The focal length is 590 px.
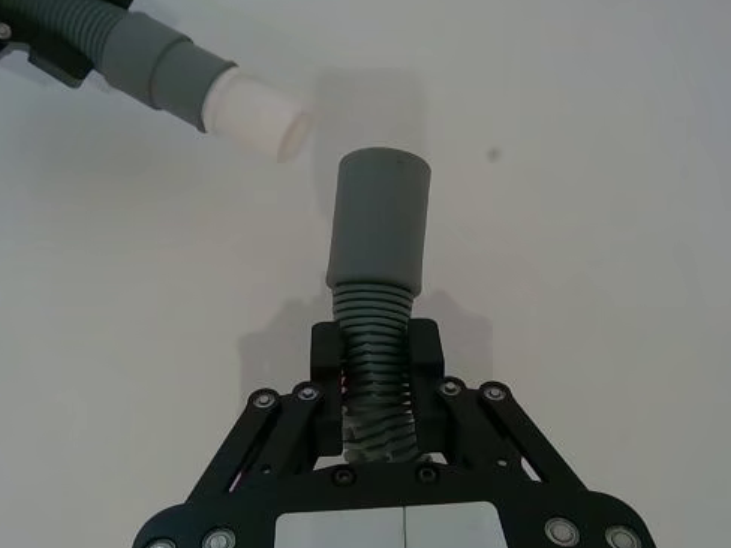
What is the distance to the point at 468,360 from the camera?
17.7cm

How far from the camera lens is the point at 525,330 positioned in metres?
0.18

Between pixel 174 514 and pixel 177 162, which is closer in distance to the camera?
pixel 174 514

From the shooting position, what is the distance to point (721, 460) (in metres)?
0.17

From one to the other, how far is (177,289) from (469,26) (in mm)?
132

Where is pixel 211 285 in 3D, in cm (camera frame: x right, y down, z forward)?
(-4.7, 0.3, 18.1)

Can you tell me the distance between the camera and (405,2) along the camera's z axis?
0.20m

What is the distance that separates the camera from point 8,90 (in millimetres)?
195

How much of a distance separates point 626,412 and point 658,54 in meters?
0.12

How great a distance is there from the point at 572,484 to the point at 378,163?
9.3cm

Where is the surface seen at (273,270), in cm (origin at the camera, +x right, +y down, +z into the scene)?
(-2.9, -0.1, 18.2)

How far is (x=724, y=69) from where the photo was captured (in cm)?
20.2

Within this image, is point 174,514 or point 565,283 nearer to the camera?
point 174,514

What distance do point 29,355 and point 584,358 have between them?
0.552 feet

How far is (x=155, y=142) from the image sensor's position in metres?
0.19

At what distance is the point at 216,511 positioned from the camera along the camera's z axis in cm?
10.6

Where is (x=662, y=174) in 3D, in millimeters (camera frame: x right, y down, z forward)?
(96, -32, 192)

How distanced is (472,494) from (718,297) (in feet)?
0.40

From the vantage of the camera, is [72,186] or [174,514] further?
[72,186]

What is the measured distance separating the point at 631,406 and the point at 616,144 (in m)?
0.08

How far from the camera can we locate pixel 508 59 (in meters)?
0.20
